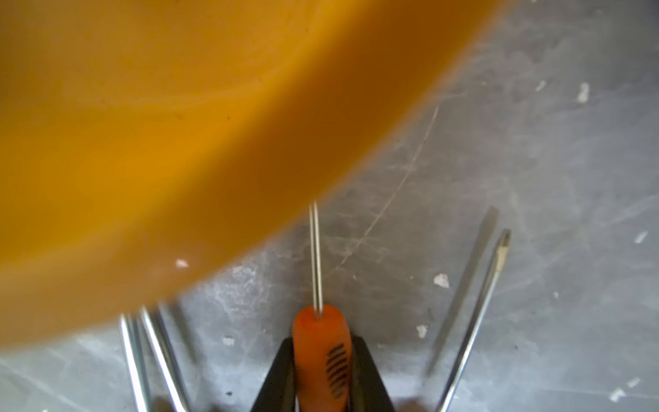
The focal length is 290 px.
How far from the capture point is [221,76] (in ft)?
0.238

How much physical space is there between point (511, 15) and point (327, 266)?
0.266ft

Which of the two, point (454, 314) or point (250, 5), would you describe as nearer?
point (250, 5)

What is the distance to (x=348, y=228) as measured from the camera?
0.089 meters

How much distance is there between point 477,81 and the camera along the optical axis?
7.8 cm

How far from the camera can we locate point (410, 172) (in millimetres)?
85

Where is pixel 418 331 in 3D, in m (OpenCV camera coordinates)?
(0.029, 0.038, 0.101)

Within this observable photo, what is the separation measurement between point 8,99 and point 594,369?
19.5 cm

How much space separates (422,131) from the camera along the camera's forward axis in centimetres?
8.2

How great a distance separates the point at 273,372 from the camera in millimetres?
79

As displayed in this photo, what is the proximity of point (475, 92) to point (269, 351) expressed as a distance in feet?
0.328

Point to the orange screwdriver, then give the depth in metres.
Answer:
(321,328), 0.089 metres

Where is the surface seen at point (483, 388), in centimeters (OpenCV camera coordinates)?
(5.3, 5.9, 10.8)

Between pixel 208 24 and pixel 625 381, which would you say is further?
pixel 625 381

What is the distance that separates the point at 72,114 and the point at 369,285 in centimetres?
9.8

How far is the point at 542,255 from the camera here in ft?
0.307

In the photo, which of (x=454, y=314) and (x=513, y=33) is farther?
(x=454, y=314)

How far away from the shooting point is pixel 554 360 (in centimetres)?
10.5
